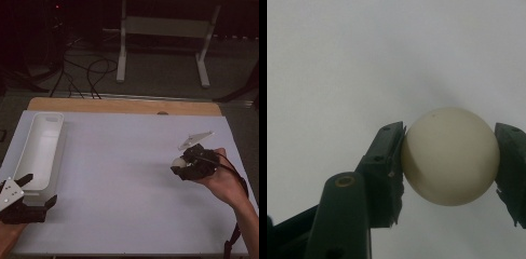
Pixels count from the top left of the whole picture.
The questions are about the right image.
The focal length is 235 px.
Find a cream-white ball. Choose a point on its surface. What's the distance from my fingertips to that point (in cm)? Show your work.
Where the fingertips would meet: pixel (443, 147), depth ≈ 11.2 cm
Cream-white ball: pixel (450, 157), depth ≈ 8.4 cm
Forward = object depth - fingertip depth = 8.4 - 11.2 = -2.8 cm
Right of the fingertips ≈ 0.0 cm
Down from the fingertips ≈ 0.1 cm
Straight-line distance = sqrt(forward^2 + right^2 + down^2) = sqrt((-2.8)^2 + 0.0^2 + 0.1^2) = 2.8 cm
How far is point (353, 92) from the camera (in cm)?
23.1
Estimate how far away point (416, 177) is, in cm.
8.8
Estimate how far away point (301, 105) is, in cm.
22.2
